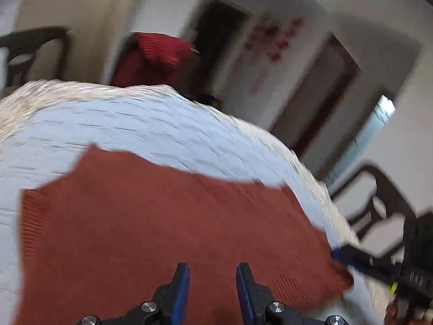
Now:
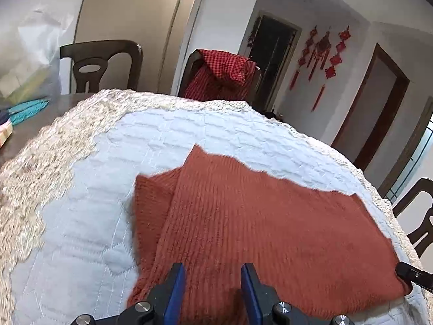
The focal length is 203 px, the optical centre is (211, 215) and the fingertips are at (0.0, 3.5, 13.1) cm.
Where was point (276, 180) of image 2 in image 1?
[183, 174]
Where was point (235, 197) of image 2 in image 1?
[131, 200]
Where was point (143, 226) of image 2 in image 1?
[27, 245]
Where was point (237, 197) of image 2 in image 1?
[133, 200]
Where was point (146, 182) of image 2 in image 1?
[31, 194]
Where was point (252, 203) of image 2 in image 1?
[150, 206]
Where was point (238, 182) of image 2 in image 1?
[136, 181]
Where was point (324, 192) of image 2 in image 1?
[243, 183]
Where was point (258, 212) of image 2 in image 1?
[157, 216]
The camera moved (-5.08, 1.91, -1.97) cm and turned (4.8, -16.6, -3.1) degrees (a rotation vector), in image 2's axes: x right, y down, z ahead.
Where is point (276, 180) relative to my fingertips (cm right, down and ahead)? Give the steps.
Same point in image 1: (183, 174)
Lens distortion: too large to triangulate
Estimated depth ≈ 26.2 cm
Right of the camera ≈ 8.8 cm
Down from the camera ≈ -4.7 cm
Offset = (right, down, depth) − fingertips = (8.8, -4.7, 26.2) − (0.0, 3.5, 13.1) = (8.8, -8.2, 13.1) cm
If I closed now, would that point be between the fingertips? no
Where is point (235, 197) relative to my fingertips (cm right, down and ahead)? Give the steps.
Same point in image 1: (131, 200)
Lens distortion: too large to triangulate
Estimated depth ≈ 19.6 cm
Right of the camera = (x − centre x) × depth / focal length = (235 − 211) × 19.6 / 203 = 2.3 cm
Down from the camera = (y − centre y) × depth / focal length = (197 − 215) × 19.6 / 203 = -1.7 cm
Offset = (right, down, depth) − fingertips = (2.3, -1.7, 19.6) − (0.0, 3.5, 13.1) = (2.3, -5.2, 6.5) cm
If I closed now, would that point be between the fingertips? no
